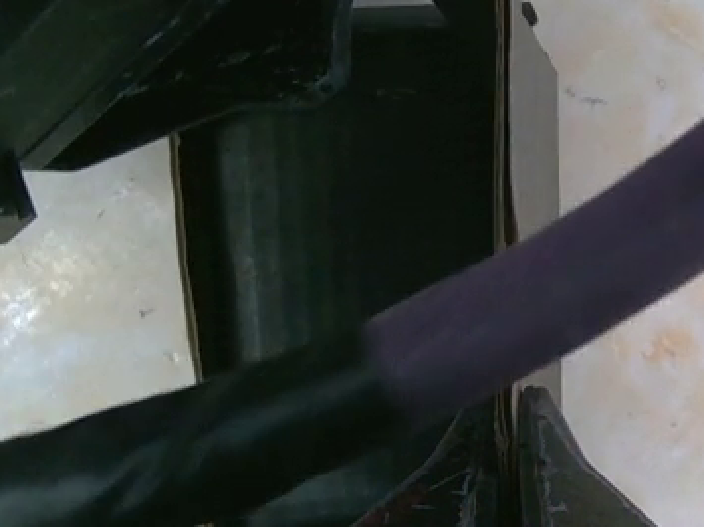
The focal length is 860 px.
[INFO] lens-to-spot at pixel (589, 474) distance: 10 centimetres
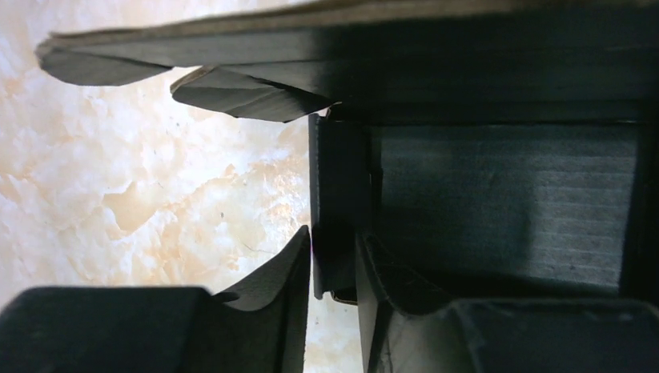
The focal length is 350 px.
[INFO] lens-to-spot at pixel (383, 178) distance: 16 centimetres
